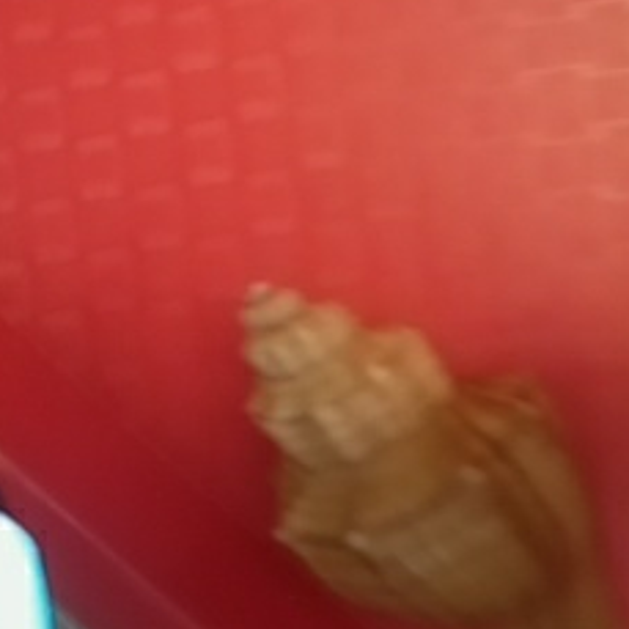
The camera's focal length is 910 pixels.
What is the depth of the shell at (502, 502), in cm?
10.2
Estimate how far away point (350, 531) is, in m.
0.096
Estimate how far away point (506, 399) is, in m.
0.105
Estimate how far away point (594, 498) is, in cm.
12.3
